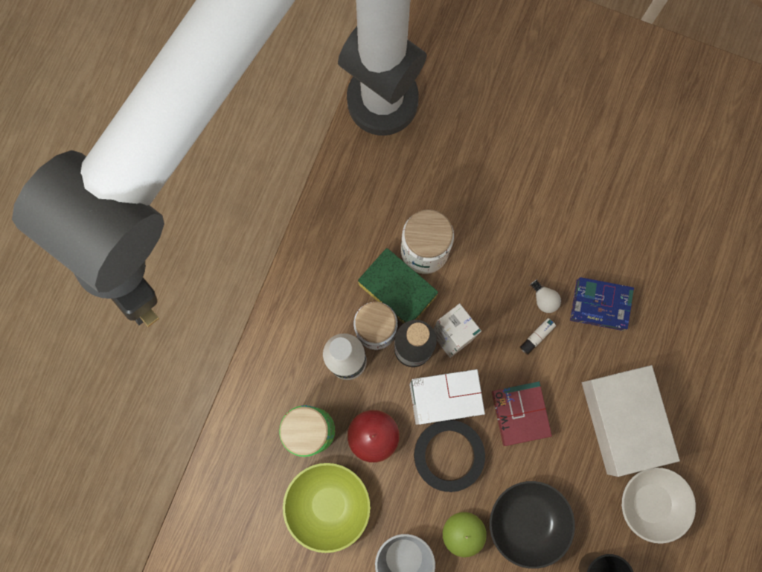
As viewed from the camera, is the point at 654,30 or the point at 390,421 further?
the point at 654,30

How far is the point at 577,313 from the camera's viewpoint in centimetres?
140.9

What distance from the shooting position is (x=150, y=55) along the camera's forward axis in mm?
2263

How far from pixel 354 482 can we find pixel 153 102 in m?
0.770

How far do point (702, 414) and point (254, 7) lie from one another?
993 mm

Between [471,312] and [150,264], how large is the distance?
3.370 ft

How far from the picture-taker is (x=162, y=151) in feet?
2.588

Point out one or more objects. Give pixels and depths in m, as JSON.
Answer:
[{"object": "jar", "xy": [426, 241], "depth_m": 1.317}, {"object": "bowl", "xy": [658, 505], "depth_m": 1.388}]

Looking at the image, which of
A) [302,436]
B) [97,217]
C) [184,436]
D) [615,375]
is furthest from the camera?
[184,436]

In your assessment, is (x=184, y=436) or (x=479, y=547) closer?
(x=479, y=547)

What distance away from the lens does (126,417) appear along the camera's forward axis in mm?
2123

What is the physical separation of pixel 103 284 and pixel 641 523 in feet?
3.095

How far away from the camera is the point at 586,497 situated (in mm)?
1394

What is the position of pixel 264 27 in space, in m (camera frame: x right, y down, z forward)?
(-0.103, -0.228, 0.789)

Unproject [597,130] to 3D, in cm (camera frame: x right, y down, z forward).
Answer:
(36.0, -25.7, 148.6)

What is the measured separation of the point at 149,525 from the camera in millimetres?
2085

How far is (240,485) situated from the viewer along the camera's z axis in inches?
55.12

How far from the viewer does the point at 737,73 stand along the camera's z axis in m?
1.500
